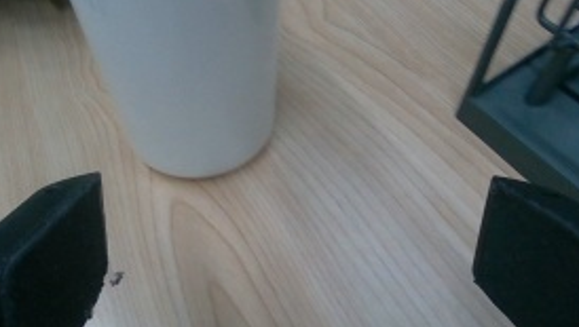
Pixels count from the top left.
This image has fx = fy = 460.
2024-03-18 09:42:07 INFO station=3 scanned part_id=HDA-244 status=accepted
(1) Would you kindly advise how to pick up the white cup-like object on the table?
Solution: Grip its sides gently, keeping it upright
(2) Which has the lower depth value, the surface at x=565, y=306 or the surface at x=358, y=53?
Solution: the surface at x=565, y=306
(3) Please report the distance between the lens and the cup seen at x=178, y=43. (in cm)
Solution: approximately 13.5 centimeters
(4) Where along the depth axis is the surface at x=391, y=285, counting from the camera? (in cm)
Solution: approximately 16.1 centimeters
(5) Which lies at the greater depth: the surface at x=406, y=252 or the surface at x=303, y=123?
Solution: the surface at x=303, y=123
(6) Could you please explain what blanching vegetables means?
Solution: Boiling briefly, then chilling in ice water
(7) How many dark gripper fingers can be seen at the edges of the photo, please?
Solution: Two dark gripper fingers can be seen.
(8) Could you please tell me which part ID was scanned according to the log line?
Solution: HDA-244
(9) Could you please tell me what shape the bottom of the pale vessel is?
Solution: Round
